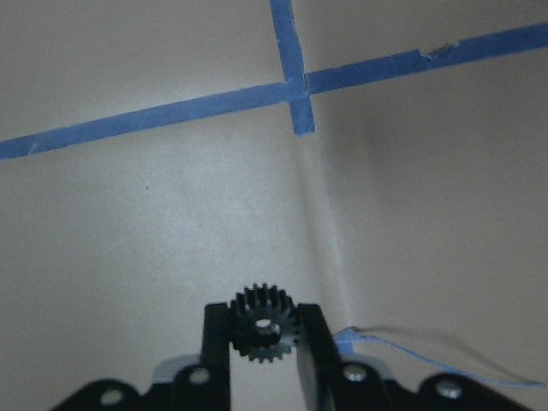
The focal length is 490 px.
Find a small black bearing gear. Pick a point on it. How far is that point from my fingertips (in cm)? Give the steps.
Where the fingertips would meet: pixel (262, 334), depth ≈ 16.0 cm
Small black bearing gear: pixel (264, 321), depth ≈ 15.2 cm
Ahead = object depth - fingertip depth = 15.2 - 16.0 = -0.8 cm
Right of the fingertips ≈ 0.0 cm
Down from the fingertips ≈ -0.7 cm
Distance = √(ahead² + right² + down²) = √((-0.8)² + 0.0² + (-0.7)²) = 1.1 cm
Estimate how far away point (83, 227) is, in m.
0.262
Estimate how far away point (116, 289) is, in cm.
26.6
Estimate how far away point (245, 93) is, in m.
0.231
